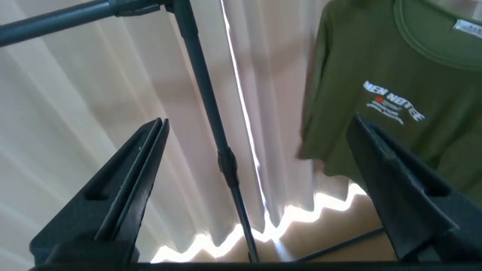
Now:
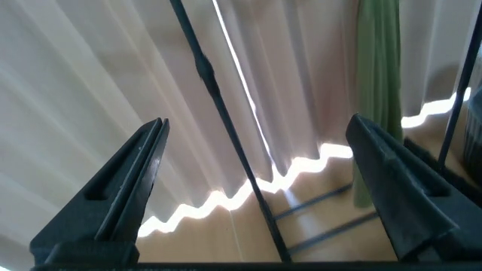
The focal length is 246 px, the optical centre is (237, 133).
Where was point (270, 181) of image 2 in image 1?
[262, 231]
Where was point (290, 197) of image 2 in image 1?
[280, 248]
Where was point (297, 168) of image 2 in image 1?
[289, 218]
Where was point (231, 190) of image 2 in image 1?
[219, 236]
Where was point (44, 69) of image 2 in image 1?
[21, 115]
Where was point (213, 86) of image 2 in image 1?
[230, 176]
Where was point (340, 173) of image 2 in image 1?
[334, 226]
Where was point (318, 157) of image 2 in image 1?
[312, 209]
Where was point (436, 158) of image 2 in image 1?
hidden
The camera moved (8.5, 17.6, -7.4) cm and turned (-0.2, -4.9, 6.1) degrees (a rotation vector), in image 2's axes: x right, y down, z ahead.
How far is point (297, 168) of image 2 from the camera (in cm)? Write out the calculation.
In image 1: (289, 218)
Lens distortion: small
Without the rotation = (289, 218) rotated by (0.2, 4.9, -6.1) degrees = (320, 212)
Disparity in y = 212 - 168 = 44 px
Pixels from centre = 212 - 133 = 79 px
Depth = (focal length * move down - pixels from centre * move ahead) / disparity = (246 * 17.6 - 79 * (-7.4)) / 44 = (4329.6 - (-584.6)) / 44 = 4914.2 / 44 = 111.7 cm
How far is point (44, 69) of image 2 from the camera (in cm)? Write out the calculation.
In image 1: (21, 115)
Lens distortion: small
Without the rotation = (21, 115) rotated by (0.2, 4.9, -6.1) degrees = (55, 136)
Disparity in y = 136 - 69 = 67 px
Pixels from centre = 136 - 133 = 3 px
Depth = (focal length * move down - pixels from centre * move ahead) / disparity = (246 * 17.6 - 3 * (-7.4)) / 67 = (4329.6 - (-22.2)) / 67 = 4351.8 / 67 = 65.0 cm
